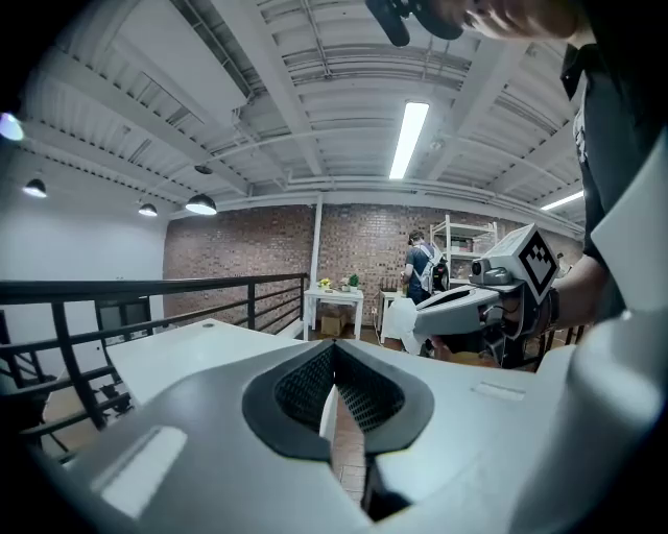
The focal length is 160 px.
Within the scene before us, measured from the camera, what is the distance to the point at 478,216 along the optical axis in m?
2.56

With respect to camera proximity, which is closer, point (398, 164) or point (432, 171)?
point (398, 164)

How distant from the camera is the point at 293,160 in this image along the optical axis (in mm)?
2515

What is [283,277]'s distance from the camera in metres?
2.15

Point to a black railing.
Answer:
[156,285]

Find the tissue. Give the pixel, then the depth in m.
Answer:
[400,317], 0.157 m

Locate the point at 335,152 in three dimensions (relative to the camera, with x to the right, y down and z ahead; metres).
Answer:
(0.019, -1.888, 2.314)

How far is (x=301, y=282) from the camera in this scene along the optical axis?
288.5 cm

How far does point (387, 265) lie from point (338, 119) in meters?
2.44

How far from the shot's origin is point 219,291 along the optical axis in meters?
3.40

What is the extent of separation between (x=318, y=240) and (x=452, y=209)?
9.065 ft

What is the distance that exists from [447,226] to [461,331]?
263.4 cm

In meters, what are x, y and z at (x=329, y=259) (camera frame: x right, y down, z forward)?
(-0.098, -0.120, 2.995)

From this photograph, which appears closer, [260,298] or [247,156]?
[260,298]

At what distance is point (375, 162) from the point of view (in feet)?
8.10

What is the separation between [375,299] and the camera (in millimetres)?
2843

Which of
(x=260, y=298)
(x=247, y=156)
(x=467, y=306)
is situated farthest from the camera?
(x=247, y=156)

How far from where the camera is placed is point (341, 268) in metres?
2.96

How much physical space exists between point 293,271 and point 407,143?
277.1 cm
